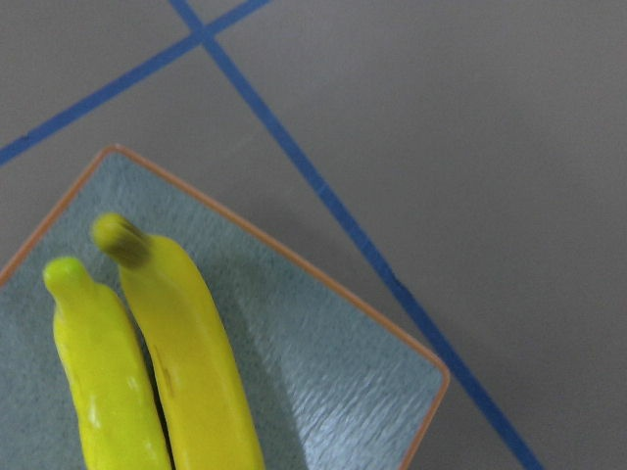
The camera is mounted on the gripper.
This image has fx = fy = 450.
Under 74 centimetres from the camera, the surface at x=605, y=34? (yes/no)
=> yes
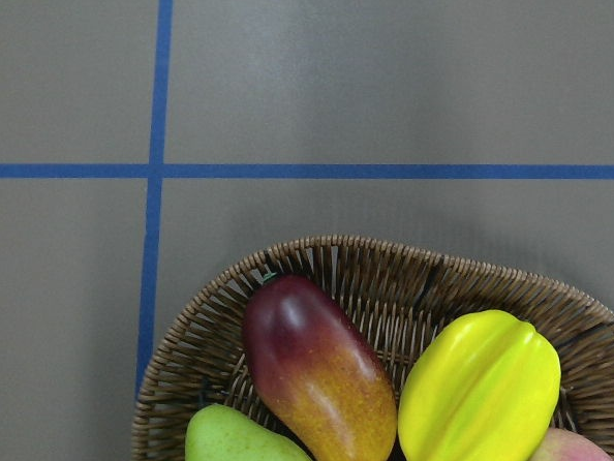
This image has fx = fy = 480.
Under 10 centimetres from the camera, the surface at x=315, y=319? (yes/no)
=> no
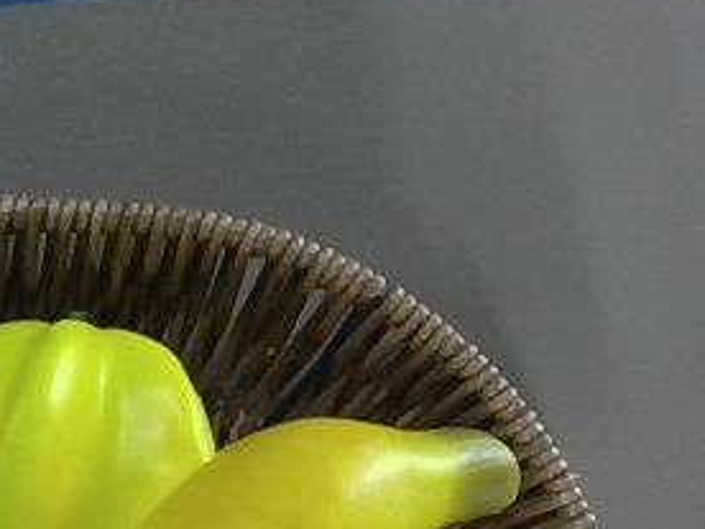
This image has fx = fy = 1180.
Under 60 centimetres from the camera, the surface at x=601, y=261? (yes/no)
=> yes
